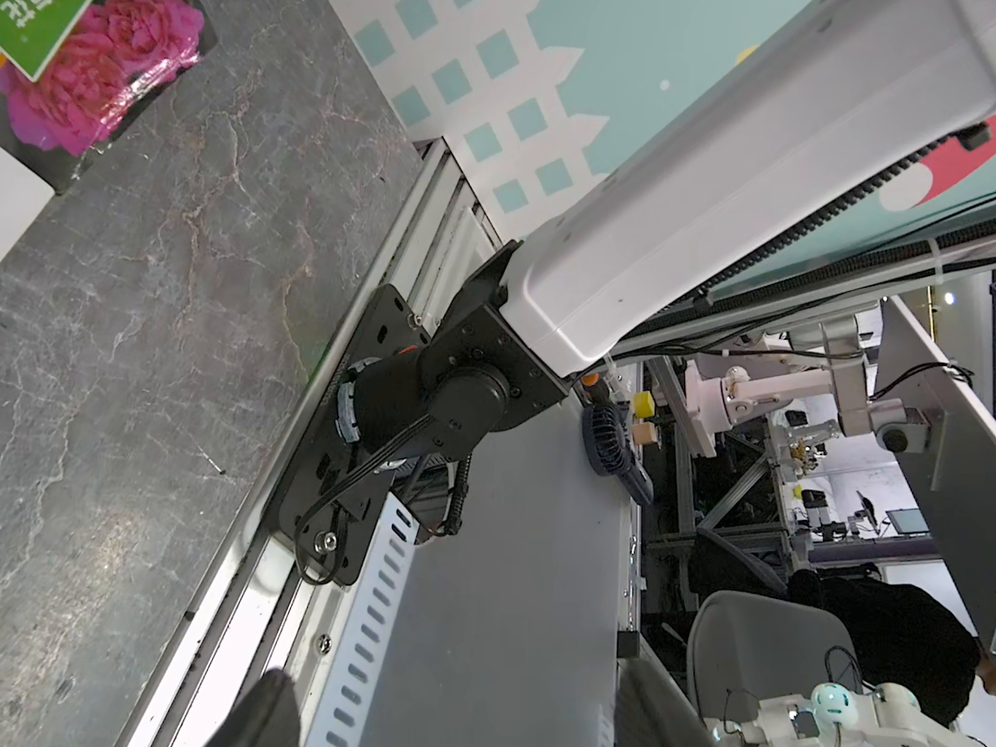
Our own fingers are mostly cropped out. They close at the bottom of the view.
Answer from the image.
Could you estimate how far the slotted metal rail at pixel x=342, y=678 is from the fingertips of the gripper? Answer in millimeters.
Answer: 255 mm
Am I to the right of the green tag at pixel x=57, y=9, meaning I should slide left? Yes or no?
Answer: Yes
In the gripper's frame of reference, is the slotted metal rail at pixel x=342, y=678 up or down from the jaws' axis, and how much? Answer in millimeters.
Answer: Down: 195 mm
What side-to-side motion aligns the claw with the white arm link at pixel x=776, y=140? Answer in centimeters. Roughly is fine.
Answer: Right: 12 cm
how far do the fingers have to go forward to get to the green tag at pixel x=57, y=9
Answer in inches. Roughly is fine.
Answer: 9 in
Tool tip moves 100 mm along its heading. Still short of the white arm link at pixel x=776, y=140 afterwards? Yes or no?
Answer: Yes
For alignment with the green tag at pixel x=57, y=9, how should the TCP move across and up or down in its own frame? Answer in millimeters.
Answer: Left: 179 mm and up: 115 mm
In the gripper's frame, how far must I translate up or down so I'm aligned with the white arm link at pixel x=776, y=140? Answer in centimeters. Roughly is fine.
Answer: Up: 7 cm
